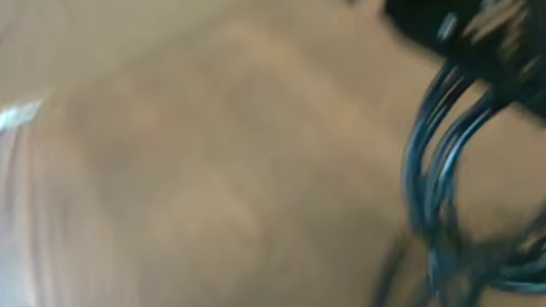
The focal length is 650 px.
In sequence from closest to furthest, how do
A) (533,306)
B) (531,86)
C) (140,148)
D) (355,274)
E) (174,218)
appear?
(531,86), (533,306), (355,274), (174,218), (140,148)

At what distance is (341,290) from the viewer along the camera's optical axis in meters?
0.526

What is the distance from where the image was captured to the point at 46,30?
909 mm

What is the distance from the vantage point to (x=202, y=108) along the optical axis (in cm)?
81.3

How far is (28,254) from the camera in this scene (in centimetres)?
69.9

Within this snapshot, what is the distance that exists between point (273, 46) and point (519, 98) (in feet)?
2.112

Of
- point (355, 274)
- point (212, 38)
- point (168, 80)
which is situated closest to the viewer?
point (355, 274)

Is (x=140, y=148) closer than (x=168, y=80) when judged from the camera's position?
Yes

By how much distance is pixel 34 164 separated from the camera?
2.735 feet

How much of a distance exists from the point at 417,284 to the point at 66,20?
626 mm

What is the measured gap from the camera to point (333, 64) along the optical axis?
79.8 centimetres

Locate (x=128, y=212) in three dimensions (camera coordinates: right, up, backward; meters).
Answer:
(-0.143, -0.059, -0.701)

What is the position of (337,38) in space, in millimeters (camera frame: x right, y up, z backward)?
(87, 151, -846)

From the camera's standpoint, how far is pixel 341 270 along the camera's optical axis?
0.543m

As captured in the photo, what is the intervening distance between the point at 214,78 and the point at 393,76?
24.7 centimetres

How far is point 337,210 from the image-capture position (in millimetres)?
600

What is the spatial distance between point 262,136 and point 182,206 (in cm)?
11.6

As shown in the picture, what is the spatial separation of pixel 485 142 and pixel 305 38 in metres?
0.345

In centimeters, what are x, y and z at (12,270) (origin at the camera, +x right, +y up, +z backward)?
(-24.7, -11.2, -68.8)

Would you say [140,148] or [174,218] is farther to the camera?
[140,148]

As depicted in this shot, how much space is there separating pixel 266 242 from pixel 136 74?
1.414 ft

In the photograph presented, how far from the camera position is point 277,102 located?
0.772m

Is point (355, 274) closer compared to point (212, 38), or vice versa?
point (355, 274)
